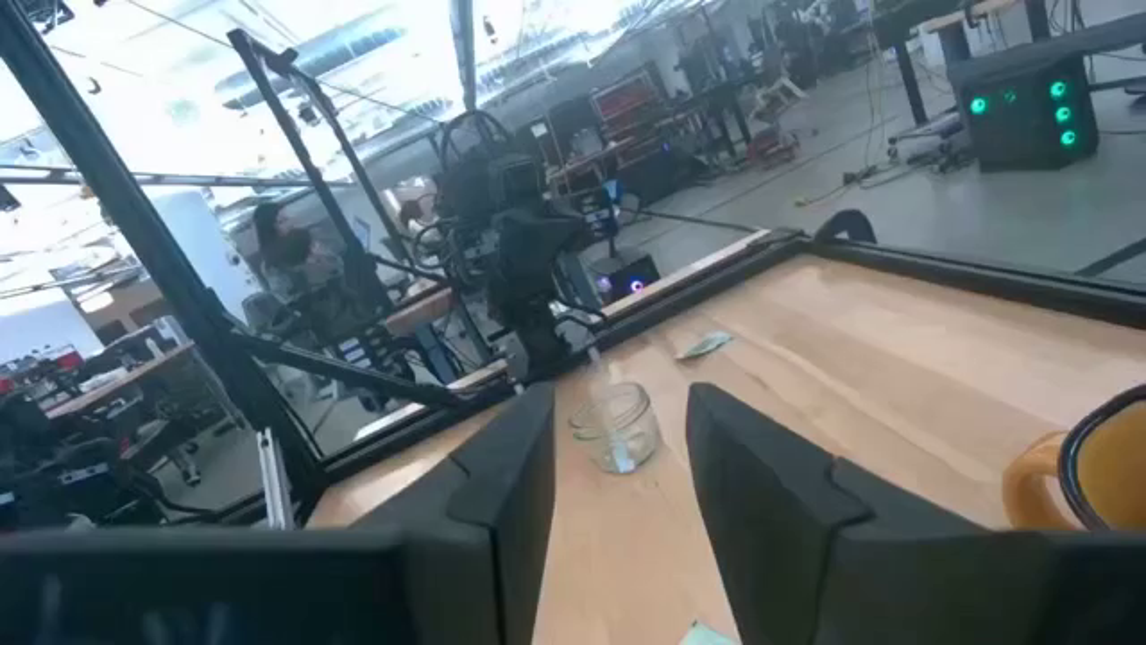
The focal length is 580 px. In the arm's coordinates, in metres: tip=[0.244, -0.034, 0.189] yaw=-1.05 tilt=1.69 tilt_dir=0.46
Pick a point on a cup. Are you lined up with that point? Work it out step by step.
Cup: at (1093, 455)
Where the gripper would land if lowered straight down: below the picture
Offset right in the picture ≈ 0.129 m
Offset up in the picture ≈ 0.072 m
Picture right, in the arm's axes = (cos(yaw), sin(yaw)) = (cos(-1.05), sin(-1.05)) = (0.498, -0.867)
Picture up, in the arm's axes = (-sin(yaw), cos(yaw)) = (0.867, 0.498)
Move = offset right · picture right + offset up · picture up = 0.129 · (0.498, -0.867) + 0.072 · (0.867, 0.498) = (0.127, -0.076) m
New position = tip + move = (0.244, -0.034) + (0.127, -0.076) = (0.371, -0.110) m
Distance to move = √(0.127² + (-0.076)²) = 0.148 m
Lined up (within 0.02 m)? 0.148 ≥ 0.02, so no
